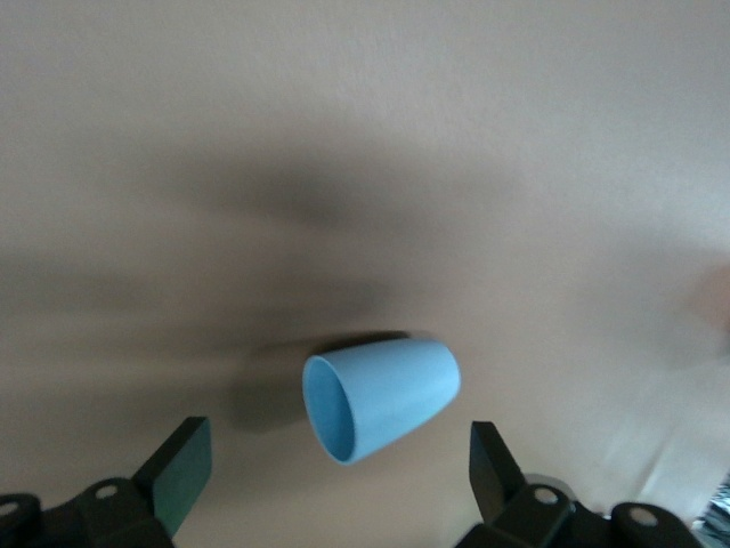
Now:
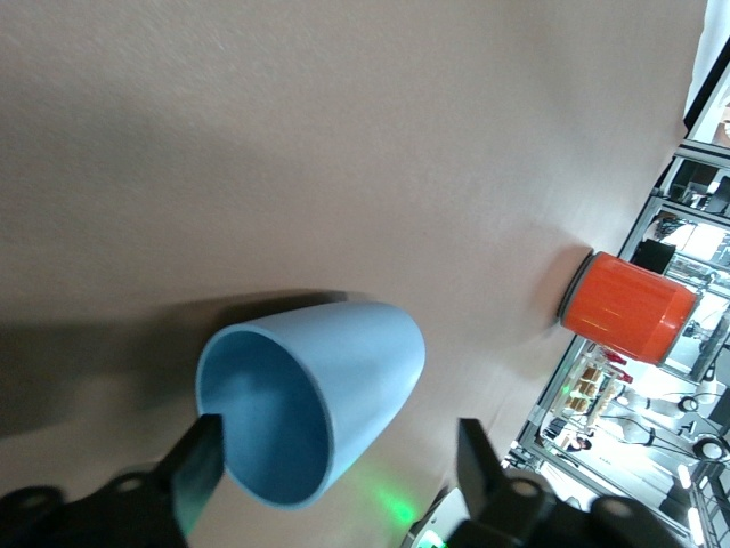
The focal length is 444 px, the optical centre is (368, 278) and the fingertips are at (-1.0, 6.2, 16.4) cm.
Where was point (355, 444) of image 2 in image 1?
[379, 436]
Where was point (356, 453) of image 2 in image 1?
[381, 443]
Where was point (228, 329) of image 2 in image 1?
[311, 358]
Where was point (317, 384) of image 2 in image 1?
[347, 395]
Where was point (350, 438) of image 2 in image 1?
[374, 432]
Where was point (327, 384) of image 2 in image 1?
[356, 395]
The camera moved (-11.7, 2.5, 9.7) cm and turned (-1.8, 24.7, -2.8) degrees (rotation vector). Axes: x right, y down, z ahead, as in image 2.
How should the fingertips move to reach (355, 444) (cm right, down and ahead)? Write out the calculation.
Match in image 1: (379, 436)
Lens distortion: small
Without the rotation = (379, 436) rotated by (1.8, -24.7, 2.8) degrees = (170, 429)
Shift in x = 170 - 355 = -185 px
Pixels from centre = 170 - 368 = -198 px
Depth = (focal length · move right - pixels from centre · move ahead) / shift = (444 · (-11.7) - (-198) · 9.7) / (-185) = (-5194.8 - (-1920.6)) / (-185) = -3274.2 / (-185) = 17.7 cm
Right of the camera = (x - centre x) · depth / focal length = (355 - 368) · 17.7 / 444 = -0.5 cm
Down from the camera = (y - centre y) · depth / focal length = (444 - 278) · 17.7 / 444 = 6.6 cm
From the fingertips = (right, down, depth) - fingertips = (-0.5, 6.6, 17.7) - (-1.0, 6.2, 16.4) = (0.5, 0.4, 1.3) cm
Between the fingers? maybe
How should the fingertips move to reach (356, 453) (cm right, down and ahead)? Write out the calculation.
Match in image 1: (381, 443)
Lens distortion: small
Without the rotation = (381, 443) rotated by (1.8, -24.7, 2.8) degrees = (172, 437)
Shift in x = 172 - 356 = -184 px
Pixels from centre = 172 - 368 = -196 px
Depth = (focal length · move right - pixels from centre · move ahead) / shift = (444 · (-11.7) - (-196) · 9.7) / (-184) = (-5194.8 - (-1901.2)) / (-184) = -3293.6 / (-184) = 17.9 cm
Right of the camera = (x - centre x) · depth / focal length = (356 - 368) · 17.9 / 444 = -0.5 cm
Down from the camera = (y - centre y) · depth / focal length = (453 - 278) · 17.9 / 444 = 7.1 cm
From the fingertips = (right, down, depth) - fingertips = (-0.5, 7.1, 17.9) - (-1.0, 6.2, 16.4) = (0.5, 0.9, 1.5) cm
Between the fingers? maybe
